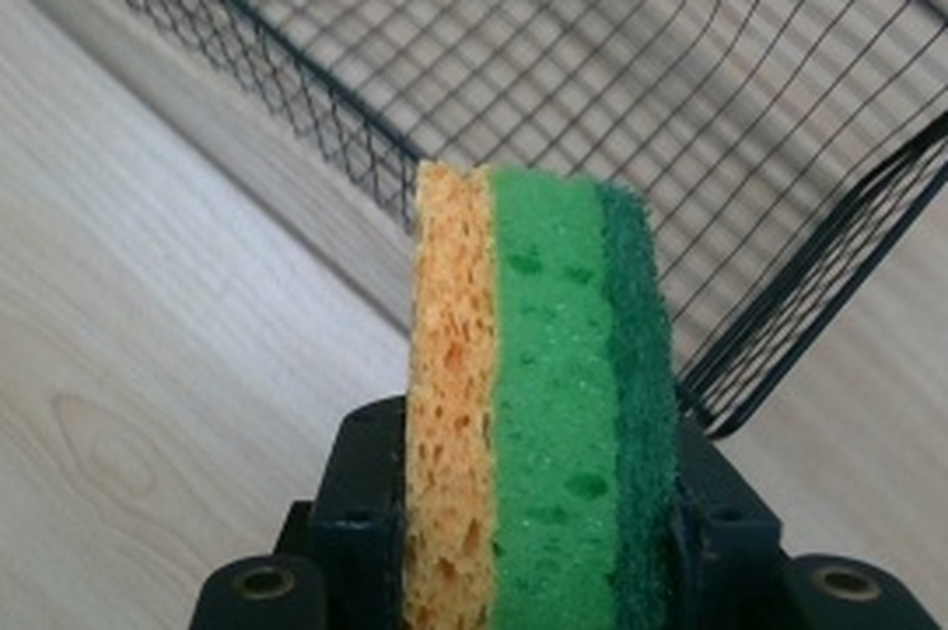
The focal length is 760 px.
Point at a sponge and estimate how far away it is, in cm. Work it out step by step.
Position in the image: (543, 386)
Opposite edges: (407, 496), (665, 508)
Size in pixels = √((665 − 407)² + (508 − 496)²) = 258 px
Physical size ≈ 2.7 cm
Distance = focal length × physical size ÷ size in pixels = 760 × 2.7 ÷ 258 = 8.0 cm
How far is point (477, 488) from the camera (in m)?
0.08
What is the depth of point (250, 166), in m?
0.27
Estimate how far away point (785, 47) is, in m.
0.29
